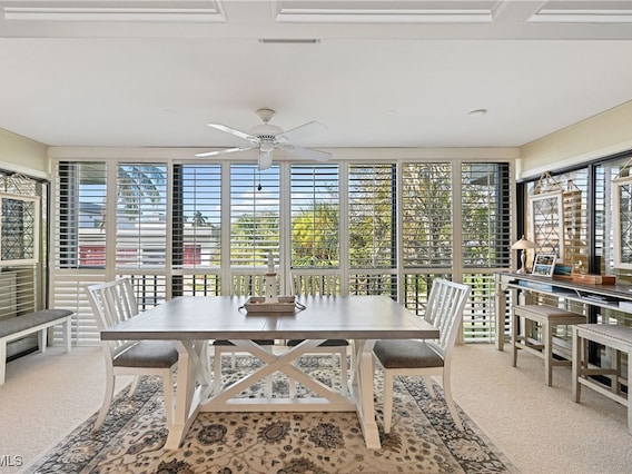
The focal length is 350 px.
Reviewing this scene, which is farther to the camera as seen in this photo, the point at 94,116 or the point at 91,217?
the point at 91,217

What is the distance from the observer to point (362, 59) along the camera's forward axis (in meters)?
2.18

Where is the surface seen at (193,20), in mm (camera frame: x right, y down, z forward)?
(-543, -953, 1502)

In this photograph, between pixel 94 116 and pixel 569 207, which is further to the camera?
pixel 569 207

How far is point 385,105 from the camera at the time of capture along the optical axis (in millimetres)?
2930

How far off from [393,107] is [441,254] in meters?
2.13

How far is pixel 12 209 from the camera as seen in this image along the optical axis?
11.8 feet

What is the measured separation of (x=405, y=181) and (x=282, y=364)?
2.82 meters

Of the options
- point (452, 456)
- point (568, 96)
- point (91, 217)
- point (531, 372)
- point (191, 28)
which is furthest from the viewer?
point (91, 217)

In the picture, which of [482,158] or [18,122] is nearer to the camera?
[18,122]

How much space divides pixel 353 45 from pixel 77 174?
3.81 metres

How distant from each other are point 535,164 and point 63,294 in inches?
229

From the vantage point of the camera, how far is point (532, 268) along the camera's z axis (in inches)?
155

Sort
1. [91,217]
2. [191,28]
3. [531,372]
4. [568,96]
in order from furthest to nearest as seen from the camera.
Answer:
[91,217] → [531,372] → [568,96] → [191,28]

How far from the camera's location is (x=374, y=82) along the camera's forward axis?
2.51 m

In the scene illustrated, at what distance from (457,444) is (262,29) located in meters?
2.65

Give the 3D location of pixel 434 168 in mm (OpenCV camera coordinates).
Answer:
(1478, -858, 4407)

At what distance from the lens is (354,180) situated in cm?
434

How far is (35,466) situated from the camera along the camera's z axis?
6.39 feet

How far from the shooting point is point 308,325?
2.23m

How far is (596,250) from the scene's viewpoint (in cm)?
338

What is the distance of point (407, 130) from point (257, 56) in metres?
2.02

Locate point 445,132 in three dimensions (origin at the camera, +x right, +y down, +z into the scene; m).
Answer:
(1.37, -1.10, 3.74)
